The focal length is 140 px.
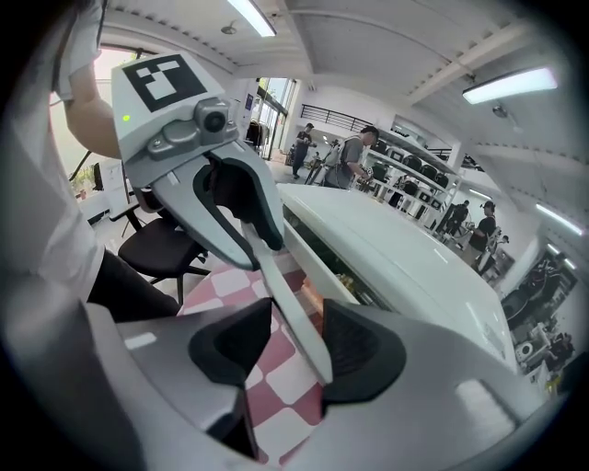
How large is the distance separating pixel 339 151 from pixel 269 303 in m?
1.454

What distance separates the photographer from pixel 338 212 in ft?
0.512

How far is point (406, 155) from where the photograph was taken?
181.4 cm

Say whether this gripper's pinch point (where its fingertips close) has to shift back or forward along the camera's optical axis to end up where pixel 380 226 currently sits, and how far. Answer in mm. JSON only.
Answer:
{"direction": "forward", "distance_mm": 44}

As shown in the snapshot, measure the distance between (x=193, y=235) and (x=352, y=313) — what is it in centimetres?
11.5

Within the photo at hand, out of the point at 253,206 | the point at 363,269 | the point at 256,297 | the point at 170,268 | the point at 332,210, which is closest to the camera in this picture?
the point at 363,269

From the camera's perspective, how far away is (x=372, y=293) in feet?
0.390

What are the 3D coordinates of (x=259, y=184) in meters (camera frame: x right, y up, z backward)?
(-0.034, 0.044, -0.122)

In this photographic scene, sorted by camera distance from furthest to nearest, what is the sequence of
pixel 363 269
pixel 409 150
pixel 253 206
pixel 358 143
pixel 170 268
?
pixel 409 150
pixel 358 143
pixel 170 268
pixel 253 206
pixel 363 269

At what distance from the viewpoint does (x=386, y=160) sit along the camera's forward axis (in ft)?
6.293

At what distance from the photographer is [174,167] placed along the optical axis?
7.7 cm

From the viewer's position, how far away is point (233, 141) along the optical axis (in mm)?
113

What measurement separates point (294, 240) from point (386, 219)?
0.141m

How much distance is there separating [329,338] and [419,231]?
0.221 meters

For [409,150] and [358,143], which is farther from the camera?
[409,150]

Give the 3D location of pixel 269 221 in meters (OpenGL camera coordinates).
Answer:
(-0.024, 0.010, -0.120)

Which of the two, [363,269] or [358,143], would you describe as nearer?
[363,269]

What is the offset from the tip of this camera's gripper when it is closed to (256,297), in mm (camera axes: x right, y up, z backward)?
(-94, -109, -213)

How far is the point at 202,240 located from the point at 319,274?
3.84 inches

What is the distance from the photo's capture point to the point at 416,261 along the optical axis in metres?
0.123

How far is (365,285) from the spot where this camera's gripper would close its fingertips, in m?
0.072

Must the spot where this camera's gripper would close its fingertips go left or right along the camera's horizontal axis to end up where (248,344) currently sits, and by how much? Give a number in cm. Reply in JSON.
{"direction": "left", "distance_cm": 2.1}

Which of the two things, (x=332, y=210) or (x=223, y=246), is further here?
(x=332, y=210)

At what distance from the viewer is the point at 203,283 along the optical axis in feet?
1.006

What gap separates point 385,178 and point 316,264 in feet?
8.740

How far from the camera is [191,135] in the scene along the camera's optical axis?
0.254 feet

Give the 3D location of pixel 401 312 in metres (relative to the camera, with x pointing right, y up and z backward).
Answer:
(0.082, -0.063, -0.084)
